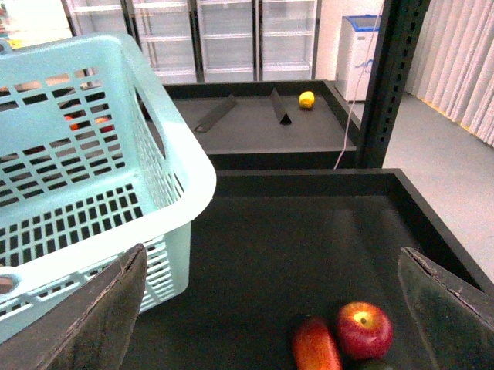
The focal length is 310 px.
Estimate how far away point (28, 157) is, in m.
0.36
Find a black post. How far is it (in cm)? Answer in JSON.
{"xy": [390, 77], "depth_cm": 65.9}
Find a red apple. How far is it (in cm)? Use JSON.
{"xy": [364, 331], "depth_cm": 43.3}
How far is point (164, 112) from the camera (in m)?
0.25
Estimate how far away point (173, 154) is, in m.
0.23
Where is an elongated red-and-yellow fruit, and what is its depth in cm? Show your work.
Location: (316, 348)
Edge pixels: (292, 351), (334, 341)
Span in pixels = √((334 − 292)² + (351 − 341)²) = 43 px
True span ≈ 6.2 cm
Distance = focal length × true span ÷ span in pixels = 310 × 6.2 ÷ 43 = 44.7 cm
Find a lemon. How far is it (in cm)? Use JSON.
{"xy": [308, 99], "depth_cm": 127.0}
